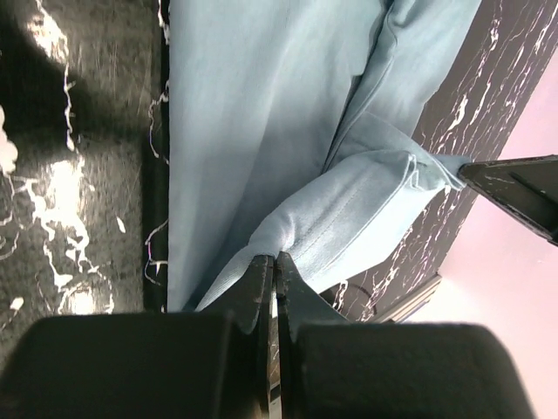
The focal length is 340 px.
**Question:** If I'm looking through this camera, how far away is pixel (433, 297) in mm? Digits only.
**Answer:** 824

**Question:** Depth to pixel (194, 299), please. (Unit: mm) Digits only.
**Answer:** 239

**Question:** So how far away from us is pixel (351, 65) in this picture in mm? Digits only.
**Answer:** 220

